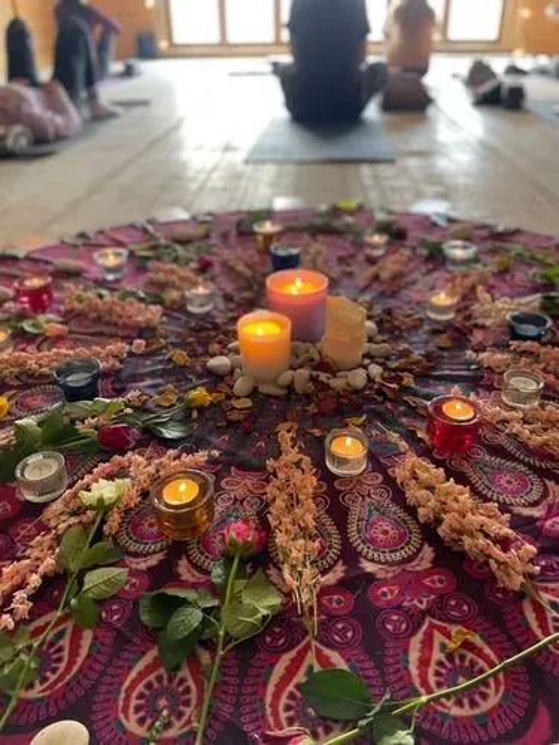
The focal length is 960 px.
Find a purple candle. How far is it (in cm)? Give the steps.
Location: (300, 301)
Opposite edges: (285, 271), (319, 340)
Span in the image = sqrt((319 - 285)^2 + (340 - 271)^2) = 77 px
True span ≈ 9.8 cm
Depth = focal length * true span / span in the image = 960 * 9.8 / 77 = 122.2 cm
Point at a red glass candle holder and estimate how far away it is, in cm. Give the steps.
Location: (453, 423)
Opposite edges: (452, 397), (455, 453)
Span in the image = sqrt((455 - 452)^2 + (453 - 397)^2) = 56 px
True span ≈ 6.2 cm
Depth = focal length * true span / span in the image = 960 * 6.2 / 56 = 106.3 cm
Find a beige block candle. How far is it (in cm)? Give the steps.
Location: (345, 334)
Opposite edges: (345, 298), (345, 368)
Span in the image = 368 - 298 = 70 px
True span ≈ 8.5 cm
Depth = focal length * true span / span in the image = 960 * 8.5 / 70 = 116.6 cm
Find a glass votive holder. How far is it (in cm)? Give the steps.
Location: (184, 504)
Opposite edges: (173, 540), (196, 470)
Span in the image = sqrt((196 - 173)^2 + (540 - 470)^2) = 74 px
True span ≈ 7.4 cm
Depth = focal length * true span / span in the image = 960 * 7.4 / 74 = 96.0 cm
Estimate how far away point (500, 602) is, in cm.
90.5
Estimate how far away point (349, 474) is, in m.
1.036
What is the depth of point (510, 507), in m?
0.995
